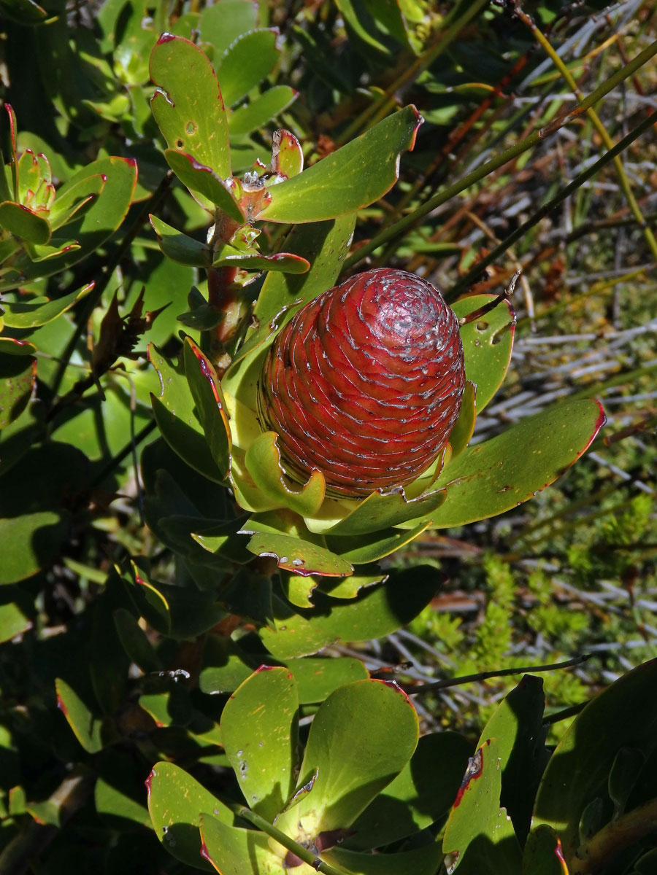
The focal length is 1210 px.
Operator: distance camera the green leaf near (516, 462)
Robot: About 0.238 metres.
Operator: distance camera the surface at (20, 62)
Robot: About 0.356 metres.
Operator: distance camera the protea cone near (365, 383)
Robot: About 0.219 metres.
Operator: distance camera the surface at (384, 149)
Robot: About 0.223 metres.
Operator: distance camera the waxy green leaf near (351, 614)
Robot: About 0.277 metres.
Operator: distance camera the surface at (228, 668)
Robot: About 0.281 metres.
